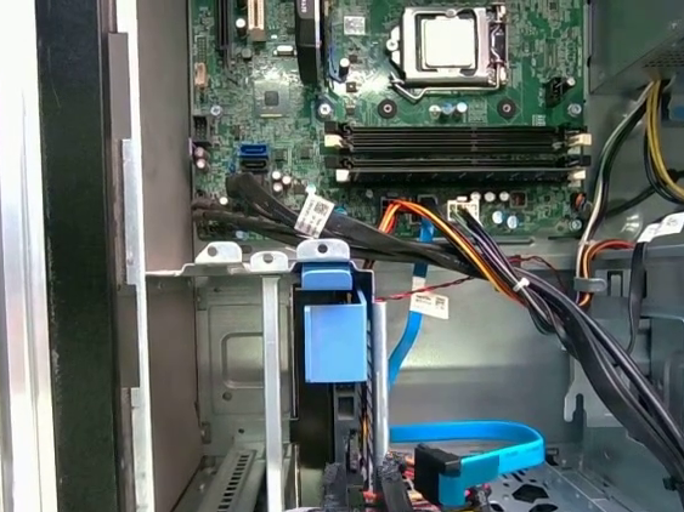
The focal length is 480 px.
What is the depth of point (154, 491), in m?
0.153
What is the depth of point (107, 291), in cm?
14.1
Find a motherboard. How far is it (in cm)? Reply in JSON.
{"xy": [362, 103], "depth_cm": 29.5}
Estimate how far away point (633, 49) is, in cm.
26.6
